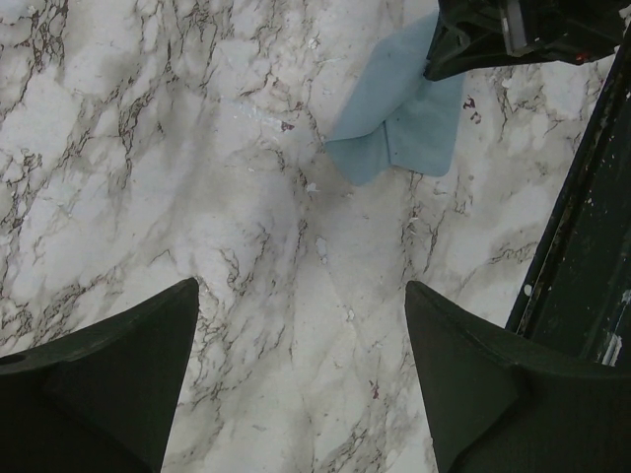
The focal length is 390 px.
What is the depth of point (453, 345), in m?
0.098
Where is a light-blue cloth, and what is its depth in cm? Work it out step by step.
Location: (399, 117)
Opposite edges: (358, 79), (457, 129)
Apparent span = √((457 − 358)² + (129 − 79)²) = 111 px
True span ≈ 8.1 cm
Distance from the camera = focal length × true span / apparent span = 390 × 8.1 / 111 = 28.5 cm
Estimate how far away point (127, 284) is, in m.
0.261
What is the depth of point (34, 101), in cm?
25.2
